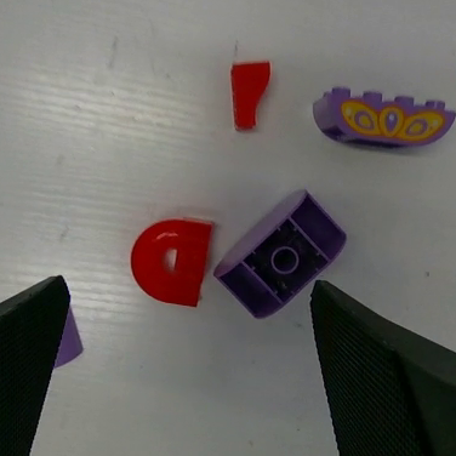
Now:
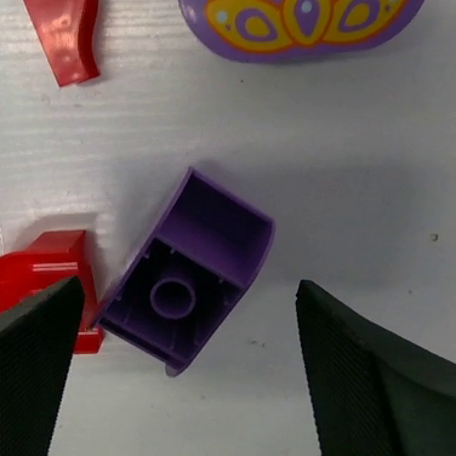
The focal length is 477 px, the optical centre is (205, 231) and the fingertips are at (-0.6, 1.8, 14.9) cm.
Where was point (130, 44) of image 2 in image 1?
[275, 116]
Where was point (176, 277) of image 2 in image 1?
[290, 247]
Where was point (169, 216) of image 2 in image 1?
[294, 212]
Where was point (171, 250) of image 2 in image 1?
[294, 228]
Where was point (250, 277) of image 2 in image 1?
[331, 258]
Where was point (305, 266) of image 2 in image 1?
[359, 265]
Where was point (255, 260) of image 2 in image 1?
[332, 252]
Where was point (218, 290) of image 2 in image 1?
[310, 262]
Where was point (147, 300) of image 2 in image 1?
[268, 259]
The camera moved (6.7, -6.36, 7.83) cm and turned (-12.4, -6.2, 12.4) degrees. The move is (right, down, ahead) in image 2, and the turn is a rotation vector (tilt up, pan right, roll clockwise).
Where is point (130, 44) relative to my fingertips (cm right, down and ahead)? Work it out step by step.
Same point in image 1: (275, 116)
Lens distortion: small
Corrected for the turn = (275, 116) rotated by (12.4, 6.2, -12.4) degrees = (296, -24)
Shift in x = 296 - 130 = 166 px
Pixels from centre = 296 - 205 = 91 px
Depth = (focal length * move right - pixels from centre * move ahead) / shift = (477 * 6.7 - 91 * 7.83) / 166 = (3195.9 - 712.53) / 166 = 2483.37 / 166 = 15.0 cm
Right of the camera = (x - centre x) * depth / focal length = (130 - 205) * 15.0 / 477 = -2.4 cm
Down from the camera = (y - centre y) * depth / focal length = (44 - 231) * 15.0 / 477 = -5.9 cm
Offset = (right, down, depth) - fingertips = (-2.4, -5.9, 15.0) - (-0.6, 1.8, 14.9) = (-1.8, -7.7, 0.1) cm
If I closed now, would that point be between the fingertips? no
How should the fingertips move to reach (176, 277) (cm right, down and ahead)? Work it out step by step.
Same point in image 1: (290, 247)
Lens distortion: small
Corrected for the turn = (290, 247) rotated by (12.4, 6.2, -12.4) degrees = (337, 117)
Shift in x = 337 - 176 = 161 px
Pixels from centre = 337 - 205 = 132 px
Depth = (focal length * move right - pixels from centre * move ahead) / shift = (477 * 6.7 - 132 * 7.83) / 161 = (3195.9 - 1033.56) / 161 = 2162.34 / 161 = 13.4 cm
Right of the camera = (x - centre x) * depth / focal length = (176 - 205) * 13.4 / 477 = -0.8 cm
Down from the camera = (y - centre y) * depth / focal length = (277 - 231) * 13.4 / 477 = 1.3 cm
Offset = (right, down, depth) - fingertips = (-0.8, 1.3, 13.4) - (-0.6, 1.8, 14.9) = (-0.2, -0.5, -1.5) cm
If I closed now, would that point be between the fingertips? maybe
